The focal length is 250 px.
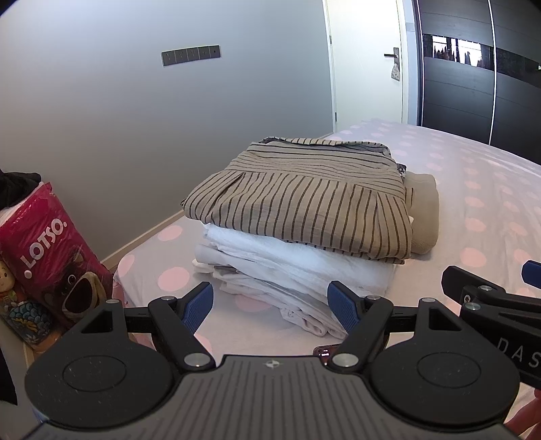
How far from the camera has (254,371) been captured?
0.181 ft

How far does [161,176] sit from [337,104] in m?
2.078

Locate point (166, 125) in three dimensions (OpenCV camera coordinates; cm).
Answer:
(-62.3, -58.6, 129.0)

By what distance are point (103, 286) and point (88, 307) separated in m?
0.144

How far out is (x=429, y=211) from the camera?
1.613ft

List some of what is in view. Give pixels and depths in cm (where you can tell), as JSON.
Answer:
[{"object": "red LOTSO bag", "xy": [50, 250]}, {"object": "folded beige garment", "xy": [424, 210], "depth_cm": 49.5}, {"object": "folded tan striped shirt", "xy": [304, 200], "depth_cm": 28.6}]

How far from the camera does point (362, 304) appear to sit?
0.100 metres

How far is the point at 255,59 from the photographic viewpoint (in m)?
1.565

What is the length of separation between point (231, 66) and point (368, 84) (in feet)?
4.890

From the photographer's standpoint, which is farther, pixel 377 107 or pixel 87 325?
pixel 377 107

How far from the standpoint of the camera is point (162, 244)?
583mm

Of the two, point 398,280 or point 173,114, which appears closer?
point 398,280

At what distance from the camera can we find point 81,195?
3.395 feet

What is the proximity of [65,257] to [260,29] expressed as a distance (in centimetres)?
193.0

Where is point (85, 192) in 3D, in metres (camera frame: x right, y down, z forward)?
(-0.987, -0.175, 1.044)

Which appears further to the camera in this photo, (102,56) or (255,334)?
(102,56)

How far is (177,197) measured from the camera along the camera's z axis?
1525mm

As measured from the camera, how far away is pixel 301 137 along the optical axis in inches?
90.46
